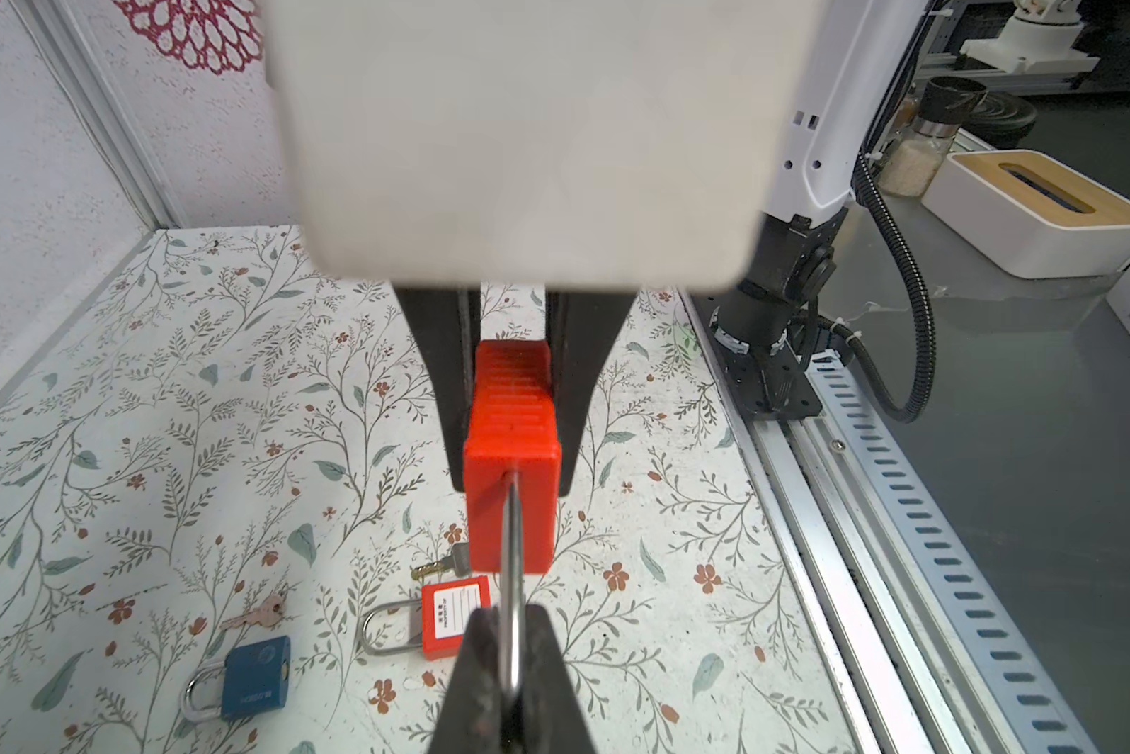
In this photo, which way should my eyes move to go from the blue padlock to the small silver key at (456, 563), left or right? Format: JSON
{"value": "right"}

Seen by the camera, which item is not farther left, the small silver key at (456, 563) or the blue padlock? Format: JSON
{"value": "the small silver key"}

